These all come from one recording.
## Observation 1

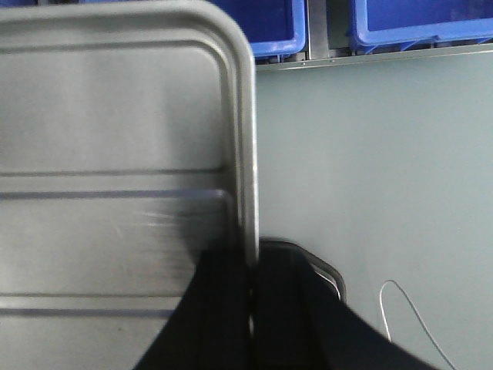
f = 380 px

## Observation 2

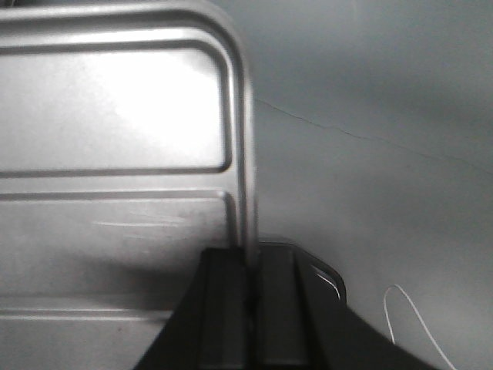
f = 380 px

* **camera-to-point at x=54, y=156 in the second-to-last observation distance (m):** 0.119
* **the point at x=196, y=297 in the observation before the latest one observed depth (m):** 0.093
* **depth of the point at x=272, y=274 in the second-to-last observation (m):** 0.103
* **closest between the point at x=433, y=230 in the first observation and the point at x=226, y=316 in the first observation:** point at x=226, y=316 in the first observation
